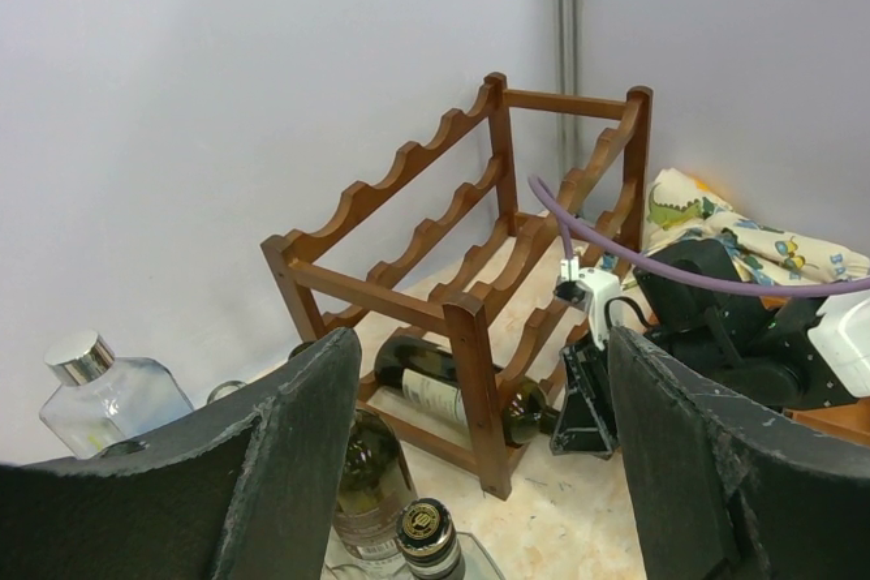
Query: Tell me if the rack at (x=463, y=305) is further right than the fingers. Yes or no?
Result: No
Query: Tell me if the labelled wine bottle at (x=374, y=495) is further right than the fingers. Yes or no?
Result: No
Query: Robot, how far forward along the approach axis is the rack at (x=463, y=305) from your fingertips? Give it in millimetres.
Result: 172
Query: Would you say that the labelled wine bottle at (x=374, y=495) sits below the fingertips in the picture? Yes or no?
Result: Yes
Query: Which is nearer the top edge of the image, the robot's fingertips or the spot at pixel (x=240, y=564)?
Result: The robot's fingertips
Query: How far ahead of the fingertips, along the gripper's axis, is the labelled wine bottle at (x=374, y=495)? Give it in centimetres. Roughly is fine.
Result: 6
